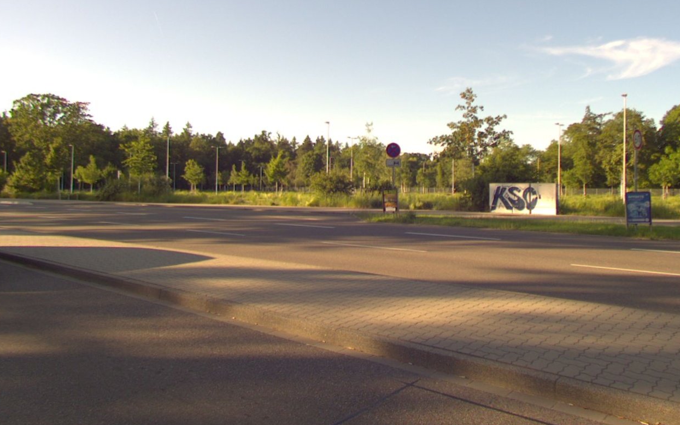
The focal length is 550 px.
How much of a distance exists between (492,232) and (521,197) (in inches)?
358

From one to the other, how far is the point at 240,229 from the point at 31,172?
52083 mm

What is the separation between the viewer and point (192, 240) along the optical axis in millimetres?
14584

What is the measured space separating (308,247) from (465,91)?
1873 cm

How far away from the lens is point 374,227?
19115 millimetres

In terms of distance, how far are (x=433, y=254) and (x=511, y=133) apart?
19431mm

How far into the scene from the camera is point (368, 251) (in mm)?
11604

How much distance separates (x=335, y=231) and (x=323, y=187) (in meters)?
17.4

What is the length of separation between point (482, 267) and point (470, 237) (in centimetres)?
586

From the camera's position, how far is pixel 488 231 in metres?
17.8

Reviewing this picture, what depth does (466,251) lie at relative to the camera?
1178cm

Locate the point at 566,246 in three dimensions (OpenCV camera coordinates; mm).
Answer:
(5118, 746, 12396)

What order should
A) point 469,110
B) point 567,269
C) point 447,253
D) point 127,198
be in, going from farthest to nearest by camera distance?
point 127,198 → point 469,110 → point 447,253 → point 567,269

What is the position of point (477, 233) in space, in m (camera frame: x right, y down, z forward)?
(4.17, 0.61, 16.58)

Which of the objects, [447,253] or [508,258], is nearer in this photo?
[508,258]

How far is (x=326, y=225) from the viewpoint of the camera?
67.4 feet

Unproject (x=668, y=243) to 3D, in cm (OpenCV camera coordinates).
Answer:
(829, 74, 1379)

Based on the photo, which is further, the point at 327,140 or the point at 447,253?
the point at 327,140

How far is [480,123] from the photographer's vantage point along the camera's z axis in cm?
2846

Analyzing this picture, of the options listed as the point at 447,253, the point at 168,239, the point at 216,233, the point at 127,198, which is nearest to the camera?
the point at 447,253

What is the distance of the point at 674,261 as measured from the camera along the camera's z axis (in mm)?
9896

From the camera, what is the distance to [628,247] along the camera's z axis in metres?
12.6

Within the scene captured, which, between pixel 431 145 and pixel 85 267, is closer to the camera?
pixel 85 267
